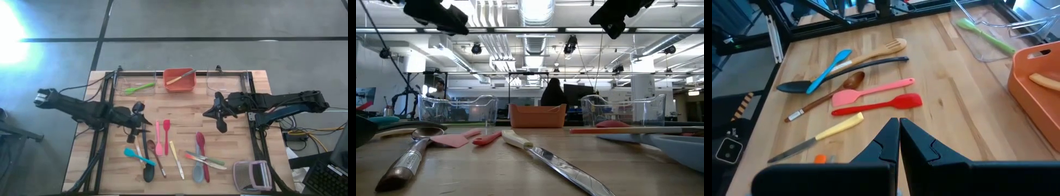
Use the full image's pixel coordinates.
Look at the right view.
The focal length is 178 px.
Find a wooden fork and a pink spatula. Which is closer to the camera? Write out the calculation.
Wooden fork: pixel (874, 52), depth ≈ 52.2 cm
Pink spatula: pixel (869, 91), depth ≈ 43.7 cm
Depths: 43.7 < 52.2
Closer to the camera: pink spatula
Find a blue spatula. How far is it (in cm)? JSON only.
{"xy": [829, 68], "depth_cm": 49.0}
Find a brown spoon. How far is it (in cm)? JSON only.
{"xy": [829, 95], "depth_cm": 44.4}
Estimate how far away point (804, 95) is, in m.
0.468
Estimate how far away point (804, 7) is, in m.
0.677
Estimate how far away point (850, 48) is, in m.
0.568
